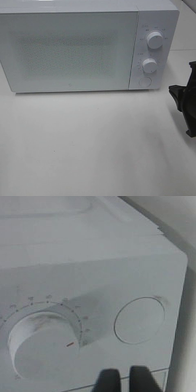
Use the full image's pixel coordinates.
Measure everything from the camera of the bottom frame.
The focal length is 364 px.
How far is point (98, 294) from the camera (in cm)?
20.7
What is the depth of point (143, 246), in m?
0.220
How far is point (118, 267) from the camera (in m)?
0.205
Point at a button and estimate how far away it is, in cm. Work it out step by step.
Position in the image: (139, 320)
Endpoints: (119, 340), (159, 300)
Span in pixels = √((159 − 119)² + (340 − 300)²) = 57 px
True span ≈ 3.4 cm
Distance = focal length × true span / span in pixels = 364 × 3.4 / 57 = 21.7 cm
